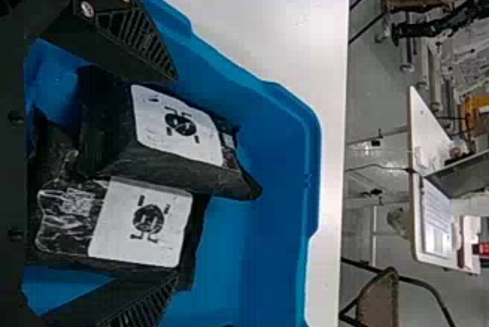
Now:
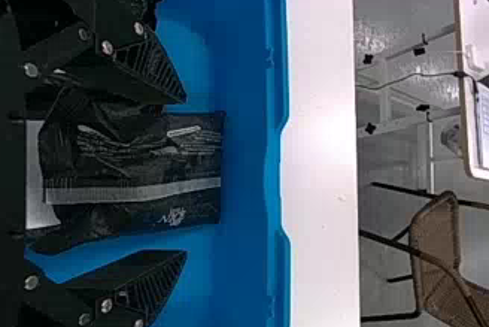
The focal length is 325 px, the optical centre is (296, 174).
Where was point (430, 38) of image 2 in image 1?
[385, 133]
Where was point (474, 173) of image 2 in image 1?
[419, 258]
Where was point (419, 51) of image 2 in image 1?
[375, 142]
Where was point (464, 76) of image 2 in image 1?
[413, 172]
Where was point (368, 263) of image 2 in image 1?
out of view
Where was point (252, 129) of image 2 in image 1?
[286, 234]
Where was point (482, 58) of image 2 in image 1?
[426, 158]
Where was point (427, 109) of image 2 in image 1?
[379, 193]
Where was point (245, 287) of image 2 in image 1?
out of view
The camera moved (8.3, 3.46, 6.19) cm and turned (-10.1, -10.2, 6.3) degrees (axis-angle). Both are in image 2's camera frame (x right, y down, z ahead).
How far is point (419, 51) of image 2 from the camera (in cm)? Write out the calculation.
In image 1: (375, 142)
Lens distortion: small
Without the rotation = (375, 142) rotated by (10.1, 10.2, -6.3) degrees = (436, 66)
Disparity in x = 436 - 419 = 17 px
Pixels from centre = 436 - 296 = 140 px
Depth = (focal length * move right - pixels from centre * move ahead) / disparity = (325 * 8.3 - 140 * 6.19) / 17 = (2697.5 - 866.6) / 17 = 1830.9 / 17 = 107.7 cm
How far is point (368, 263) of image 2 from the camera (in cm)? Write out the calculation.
In image 1: out of view, so can't triangulate
Estimated depth: about 175.8 cm
